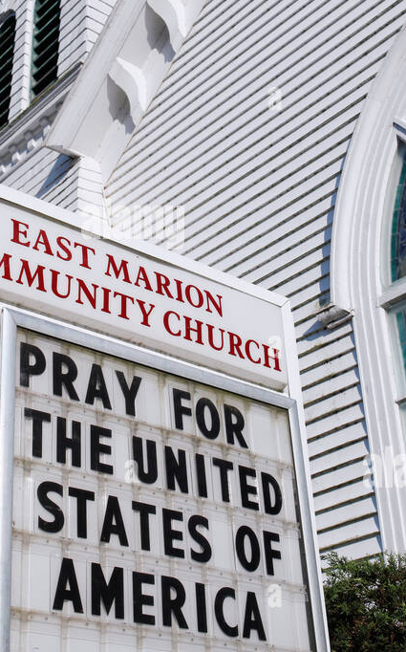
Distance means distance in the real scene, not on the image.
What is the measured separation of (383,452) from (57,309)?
167 inches

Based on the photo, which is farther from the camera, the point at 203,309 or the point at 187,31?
the point at 187,31

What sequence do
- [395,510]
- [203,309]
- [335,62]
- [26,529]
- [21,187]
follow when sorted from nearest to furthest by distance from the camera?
1. [26,529]
2. [203,309]
3. [395,510]
4. [335,62]
5. [21,187]

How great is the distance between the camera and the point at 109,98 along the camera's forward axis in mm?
13299

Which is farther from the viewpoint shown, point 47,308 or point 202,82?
point 202,82

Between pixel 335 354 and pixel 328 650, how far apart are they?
440 centimetres

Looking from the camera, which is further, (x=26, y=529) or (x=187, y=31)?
(x=187, y=31)

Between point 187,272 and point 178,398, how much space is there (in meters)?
0.81

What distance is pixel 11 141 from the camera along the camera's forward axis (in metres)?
16.7

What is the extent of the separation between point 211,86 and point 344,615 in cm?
764

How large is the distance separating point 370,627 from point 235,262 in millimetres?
5693

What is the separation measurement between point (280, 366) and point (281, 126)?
5.25 meters

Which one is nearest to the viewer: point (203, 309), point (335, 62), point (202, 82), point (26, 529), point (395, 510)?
point (26, 529)

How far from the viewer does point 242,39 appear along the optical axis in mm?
11914

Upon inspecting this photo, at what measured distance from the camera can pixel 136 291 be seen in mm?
5476

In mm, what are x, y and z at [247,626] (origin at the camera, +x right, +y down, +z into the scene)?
(200, 1361, 4937)

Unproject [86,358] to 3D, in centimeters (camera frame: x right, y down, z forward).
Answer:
(-54, 15, 494)

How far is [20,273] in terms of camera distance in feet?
16.1

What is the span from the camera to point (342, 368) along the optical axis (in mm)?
9209

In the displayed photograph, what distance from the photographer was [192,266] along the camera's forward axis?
5828 millimetres

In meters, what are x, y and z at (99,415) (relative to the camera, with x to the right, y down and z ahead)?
(-0.47, 0.41, 4.87)

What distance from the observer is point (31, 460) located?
446 cm

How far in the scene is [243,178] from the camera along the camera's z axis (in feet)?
36.2
